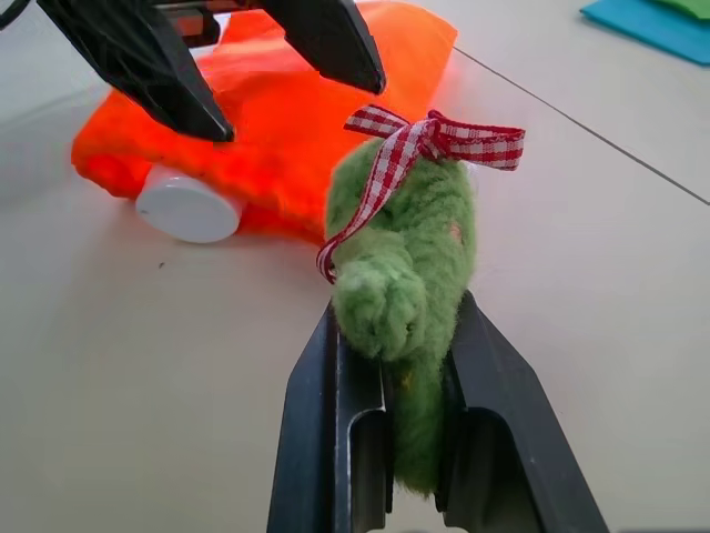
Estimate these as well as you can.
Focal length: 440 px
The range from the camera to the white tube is 17.7 cm.
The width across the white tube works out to 3.9 cm.
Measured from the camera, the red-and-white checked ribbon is 8.9 cm away.
